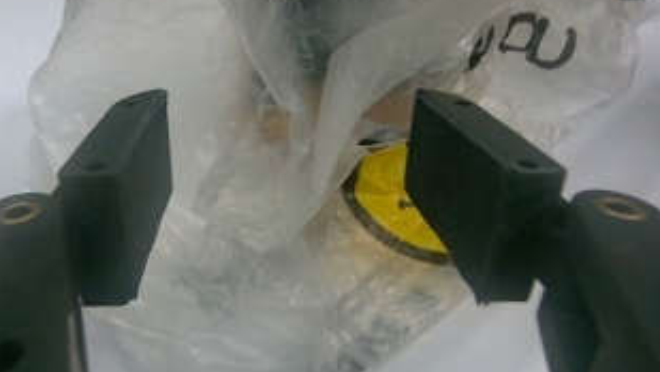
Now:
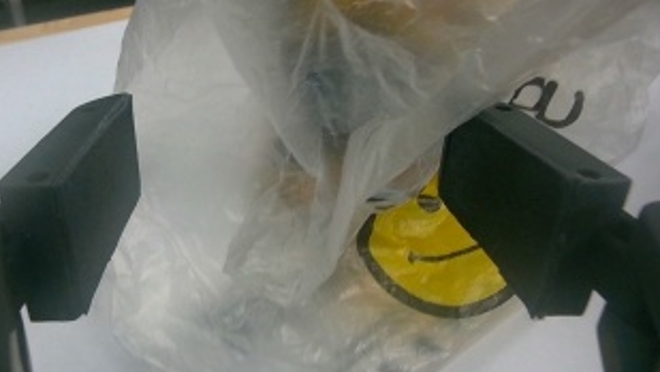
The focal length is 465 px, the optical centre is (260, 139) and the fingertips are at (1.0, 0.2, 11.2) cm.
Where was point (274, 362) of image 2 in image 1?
[257, 315]
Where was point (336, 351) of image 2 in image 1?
[325, 303]
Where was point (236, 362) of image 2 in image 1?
[214, 318]
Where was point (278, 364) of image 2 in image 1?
[262, 317]
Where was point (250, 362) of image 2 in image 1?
[231, 317]
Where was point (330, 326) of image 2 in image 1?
[317, 275]
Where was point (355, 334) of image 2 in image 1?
[345, 285]
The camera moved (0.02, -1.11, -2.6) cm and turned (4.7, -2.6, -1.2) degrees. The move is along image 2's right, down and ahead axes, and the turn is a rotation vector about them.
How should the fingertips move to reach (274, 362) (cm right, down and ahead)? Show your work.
Same point in image 1: (257, 315)
Lens distortion: small
Without the rotation = (257, 315) rotated by (-4.7, 2.6, 1.2) degrees = (274, 360)
Shift in y = 360 − 362 = -2 px, too small to triangulate
Depth ≈ 21.1 cm
Right of the camera = (x − centre x) × depth / focal length = (274 − 260) × 21.1 / 465 = 0.6 cm
Down from the camera = (y − centre y) × depth / focal length = (362 − 139) × 21.1 / 465 = 10.1 cm
From the fingertips = (right, down, depth) − fingertips = (0.6, 10.1, 21.1) − (1.0, 0.2, 11.2) = (-0.4, 9.9, 9.9) cm
If I closed now, would that point be between the fingertips? no
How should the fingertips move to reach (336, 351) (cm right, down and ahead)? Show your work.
Same point in image 1: (325, 303)
Lens distortion: small
Without the rotation = (325, 303) rotated by (-4.7, 2.6, 1.2) degrees = (345, 350)
Shift in x = 345 − 336 = 9 px, too small to triangulate
Depth ≈ 21.7 cm
Right of the camera = (x − centre x) × depth / focal length = (336 − 260) × 21.7 / 465 = 3.5 cm
Down from the camera = (y − centre y) × depth / focal length = (351 − 139) × 21.7 / 465 = 9.9 cm
From the fingertips = (right, down, depth) − fingertips = (3.5, 9.9, 21.7) − (1.0, 0.2, 11.2) = (2.5, 9.7, 10.5) cm
If I closed now, would that point be between the fingertips? no
